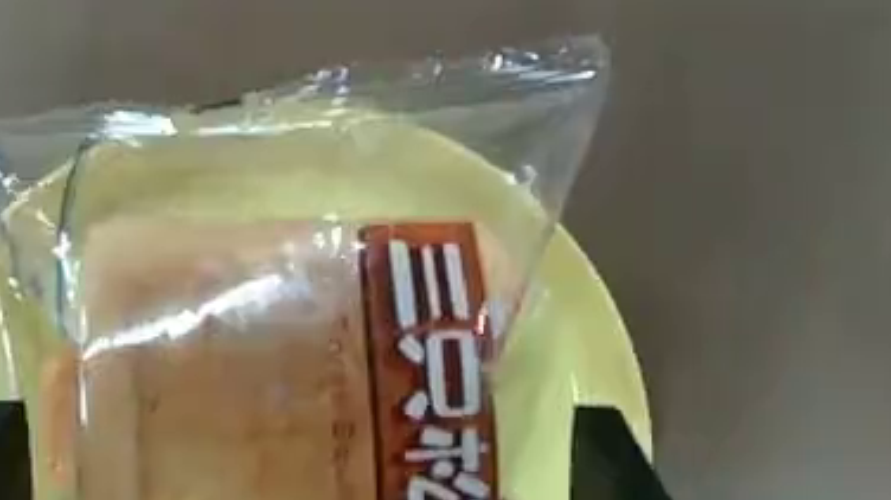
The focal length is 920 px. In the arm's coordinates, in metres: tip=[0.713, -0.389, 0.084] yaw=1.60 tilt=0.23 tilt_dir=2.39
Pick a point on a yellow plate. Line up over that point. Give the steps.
Yellow plate: pixel (569, 354)
Where the gripper would land: (306, 417)
Offset right in the picture ≈ 0.074 m
Offset up in the picture ≈ -0.007 m (measured in the arm's xy plane; from this camera angle, the point appears above the landing spot)
Picture right, in the arm's axes = (cos(yaw), sin(yaw)) = (cos(1.60), sin(1.60)) = (-0.029, 1.000)
Picture up, in the arm's axes = (-sin(yaw), cos(yaw)) = (-1.000, -0.029)
Move = offset right × picture right + offset up × picture up = 0.074 × (-0.029, 1.000) + (-0.007) × (-1.000, -0.029) = (0.005, 0.074) m
Target = tip + move = (0.713, -0.389) + (0.005, 0.074) = (0.718, -0.315) m
Distance to move = √(0.005² + 0.074²) = 0.074 m
Already lined up (within 0.02 m)? 0.074 ≥ 0.02, so no
